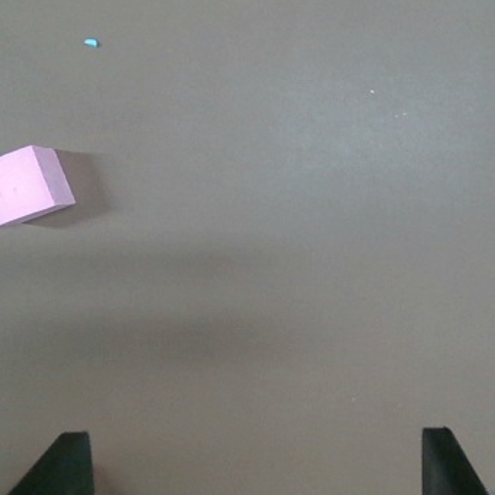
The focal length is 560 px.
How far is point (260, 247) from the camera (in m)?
0.589
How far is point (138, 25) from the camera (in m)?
0.563
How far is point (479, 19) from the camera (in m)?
0.574
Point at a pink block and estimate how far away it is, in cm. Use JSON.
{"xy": [22, 185], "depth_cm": 51.6}
